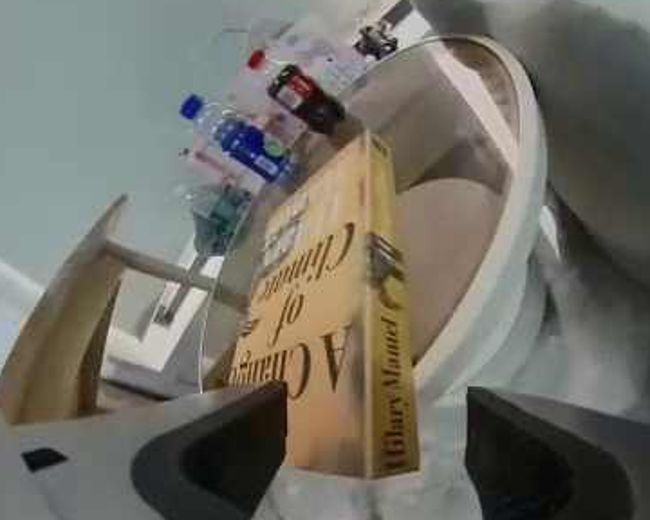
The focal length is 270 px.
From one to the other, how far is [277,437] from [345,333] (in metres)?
0.06

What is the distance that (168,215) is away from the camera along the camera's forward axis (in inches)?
37.46

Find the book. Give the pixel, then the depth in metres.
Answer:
(329,327), 0.141 metres

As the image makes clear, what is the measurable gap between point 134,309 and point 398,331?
1.35m

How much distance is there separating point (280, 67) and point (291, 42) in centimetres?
40.2

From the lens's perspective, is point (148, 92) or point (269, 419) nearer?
point (269, 419)

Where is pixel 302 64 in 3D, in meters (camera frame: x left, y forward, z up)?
(0.070, 0.601, 0.485)

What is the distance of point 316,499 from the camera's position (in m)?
0.55

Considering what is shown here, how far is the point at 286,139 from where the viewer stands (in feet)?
2.17

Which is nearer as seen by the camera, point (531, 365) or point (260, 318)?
point (260, 318)

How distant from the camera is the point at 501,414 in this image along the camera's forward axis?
0.06m

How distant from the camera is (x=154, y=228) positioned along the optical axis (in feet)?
3.16

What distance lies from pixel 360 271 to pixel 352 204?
5.5cm

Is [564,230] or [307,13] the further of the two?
[307,13]

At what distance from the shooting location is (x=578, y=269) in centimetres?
40.1

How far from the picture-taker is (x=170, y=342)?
125.2cm

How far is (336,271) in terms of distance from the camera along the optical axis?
157mm

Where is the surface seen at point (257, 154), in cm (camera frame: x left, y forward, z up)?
(11.1, 42.4, 16.7)
